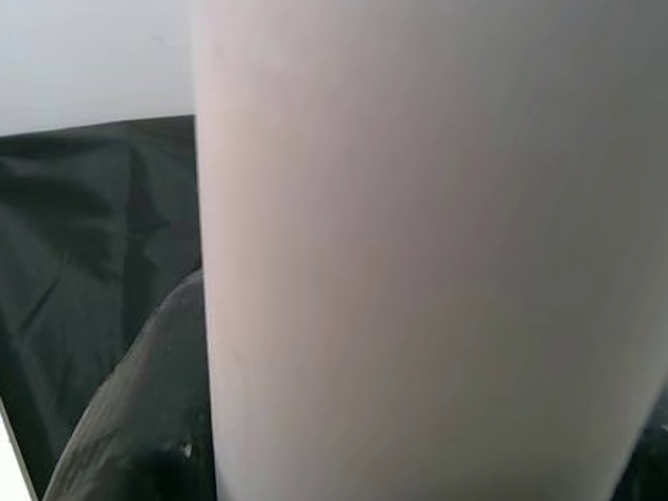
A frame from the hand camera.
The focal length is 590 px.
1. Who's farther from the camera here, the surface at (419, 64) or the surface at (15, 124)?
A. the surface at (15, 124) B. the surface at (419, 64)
A
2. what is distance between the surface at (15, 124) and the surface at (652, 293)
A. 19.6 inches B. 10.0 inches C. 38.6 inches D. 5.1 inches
A
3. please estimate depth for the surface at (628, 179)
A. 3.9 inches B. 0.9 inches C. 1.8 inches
C
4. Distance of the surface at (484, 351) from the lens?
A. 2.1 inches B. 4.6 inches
A
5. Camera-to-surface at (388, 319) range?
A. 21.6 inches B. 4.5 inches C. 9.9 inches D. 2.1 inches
D
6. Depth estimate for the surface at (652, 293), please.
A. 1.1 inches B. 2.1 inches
B
